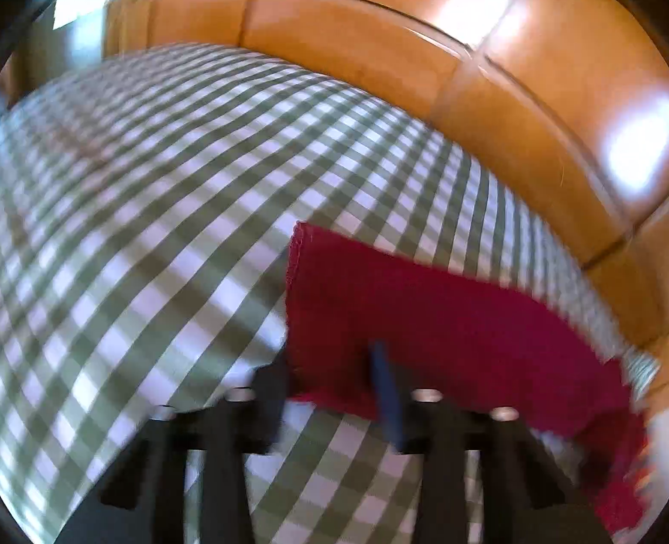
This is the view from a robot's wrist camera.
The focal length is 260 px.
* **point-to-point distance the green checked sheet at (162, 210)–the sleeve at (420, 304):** 153 millimetres
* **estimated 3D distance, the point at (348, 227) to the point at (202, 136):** 126 millimetres
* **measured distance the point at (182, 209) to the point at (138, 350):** 78 millimetres
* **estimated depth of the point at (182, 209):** 124 millimetres
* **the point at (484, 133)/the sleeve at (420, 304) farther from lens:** the point at (484, 133)
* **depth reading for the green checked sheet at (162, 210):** 120 millimetres
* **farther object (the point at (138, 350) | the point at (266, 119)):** the point at (266, 119)
